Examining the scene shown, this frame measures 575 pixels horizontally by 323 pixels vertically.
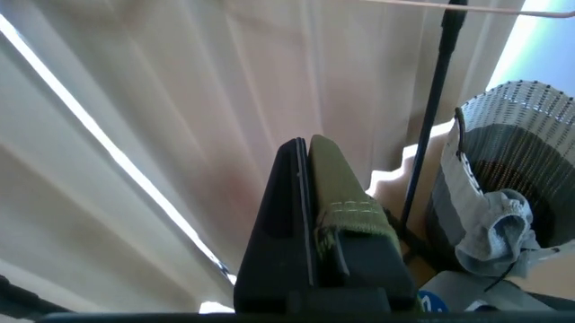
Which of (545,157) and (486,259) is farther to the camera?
(545,157)

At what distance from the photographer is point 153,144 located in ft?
1.62

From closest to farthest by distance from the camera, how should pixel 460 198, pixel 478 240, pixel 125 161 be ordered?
pixel 125 161
pixel 478 240
pixel 460 198

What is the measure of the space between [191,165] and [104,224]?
0.696ft

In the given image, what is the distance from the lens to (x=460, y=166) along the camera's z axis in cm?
70.5

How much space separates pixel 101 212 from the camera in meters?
0.56

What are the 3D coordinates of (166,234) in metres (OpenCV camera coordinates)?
(-0.254, 0.156, 0.634)

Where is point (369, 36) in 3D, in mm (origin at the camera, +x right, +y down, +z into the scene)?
(199, -295, 678)

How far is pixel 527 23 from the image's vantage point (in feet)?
3.55

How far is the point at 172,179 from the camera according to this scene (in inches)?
22.19

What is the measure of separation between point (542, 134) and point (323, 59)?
2.344 ft

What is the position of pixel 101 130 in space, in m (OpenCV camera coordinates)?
(-0.258, -0.046, 0.414)

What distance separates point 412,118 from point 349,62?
45.8cm

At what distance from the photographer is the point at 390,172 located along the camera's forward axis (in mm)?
1208

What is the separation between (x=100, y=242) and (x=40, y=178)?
194mm

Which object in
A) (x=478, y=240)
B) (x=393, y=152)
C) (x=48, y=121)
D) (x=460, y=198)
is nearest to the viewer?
(x=48, y=121)

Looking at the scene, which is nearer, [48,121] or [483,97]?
[48,121]

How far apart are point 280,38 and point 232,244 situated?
0.57 m

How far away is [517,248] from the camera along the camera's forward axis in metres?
0.52

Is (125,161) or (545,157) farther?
(545,157)

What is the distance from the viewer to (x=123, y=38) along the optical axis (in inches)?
16.26

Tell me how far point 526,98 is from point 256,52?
2.720 ft

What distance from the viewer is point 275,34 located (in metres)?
0.53
